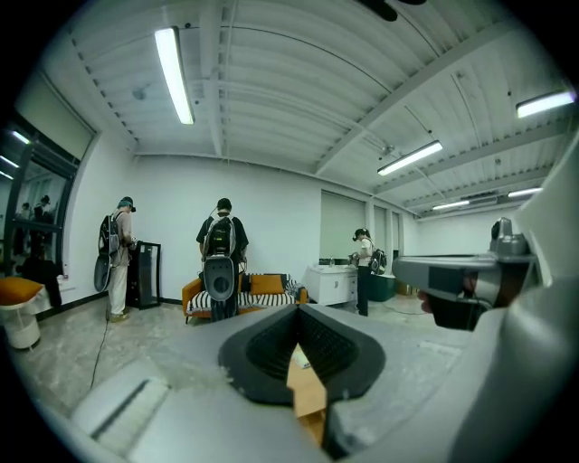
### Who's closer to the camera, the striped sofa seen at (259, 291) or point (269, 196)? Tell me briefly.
Should be the striped sofa seen at (259, 291).

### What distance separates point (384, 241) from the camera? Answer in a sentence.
Its depth is about 11.7 ft.

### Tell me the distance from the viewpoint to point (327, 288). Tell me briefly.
Around 7.2 ft.

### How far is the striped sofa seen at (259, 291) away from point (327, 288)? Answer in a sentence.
I'd say 3.7 ft.

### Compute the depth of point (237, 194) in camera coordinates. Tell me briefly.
Roughly 7.5 ft from the viewpoint.

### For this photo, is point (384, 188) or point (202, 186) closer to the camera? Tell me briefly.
point (202, 186)

